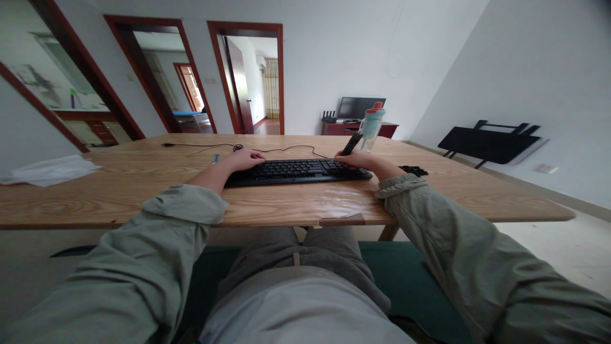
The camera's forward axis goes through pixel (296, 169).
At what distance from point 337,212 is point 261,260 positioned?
284 mm

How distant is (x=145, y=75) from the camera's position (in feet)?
6.51

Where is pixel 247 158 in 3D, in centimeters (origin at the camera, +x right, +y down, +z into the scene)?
(-12.2, -3.8, 36.8)

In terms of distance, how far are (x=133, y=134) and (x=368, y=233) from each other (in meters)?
3.32

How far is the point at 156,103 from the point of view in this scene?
7.625 feet

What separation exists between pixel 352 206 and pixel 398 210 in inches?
3.20

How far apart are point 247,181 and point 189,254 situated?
0.21 m

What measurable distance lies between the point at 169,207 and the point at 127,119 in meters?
3.07

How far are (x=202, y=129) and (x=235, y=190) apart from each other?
5679 mm

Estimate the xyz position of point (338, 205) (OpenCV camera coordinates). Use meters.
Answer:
(0.091, 0.099, 0.313)

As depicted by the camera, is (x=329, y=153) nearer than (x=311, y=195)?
No

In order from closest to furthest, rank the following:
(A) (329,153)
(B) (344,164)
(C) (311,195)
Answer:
(C) (311,195) < (B) (344,164) < (A) (329,153)

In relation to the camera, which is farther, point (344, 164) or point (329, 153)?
point (329, 153)

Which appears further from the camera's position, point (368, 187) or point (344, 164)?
point (344, 164)

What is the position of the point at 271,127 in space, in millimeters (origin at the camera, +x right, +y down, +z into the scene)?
(-916, -2108, 5562)

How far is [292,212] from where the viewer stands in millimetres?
294

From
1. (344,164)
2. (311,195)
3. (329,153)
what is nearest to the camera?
(311,195)

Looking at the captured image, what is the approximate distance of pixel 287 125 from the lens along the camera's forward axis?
256.6 centimetres

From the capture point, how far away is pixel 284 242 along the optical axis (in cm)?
47.9

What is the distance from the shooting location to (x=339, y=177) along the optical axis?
0.41 meters

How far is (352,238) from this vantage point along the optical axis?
51.3 cm

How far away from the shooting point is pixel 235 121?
8.624 feet

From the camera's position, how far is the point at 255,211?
0.975 feet
